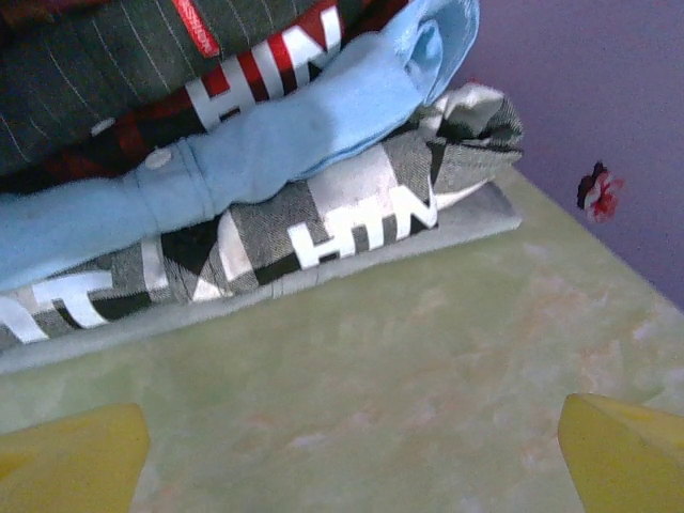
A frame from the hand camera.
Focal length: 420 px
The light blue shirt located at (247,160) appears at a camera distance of 0.168 m.
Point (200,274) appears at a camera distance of 0.182 m.
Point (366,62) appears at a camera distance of 0.172 m.
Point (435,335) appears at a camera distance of 0.212 m.
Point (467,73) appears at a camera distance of 0.427 m.
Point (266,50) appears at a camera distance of 0.168 m.
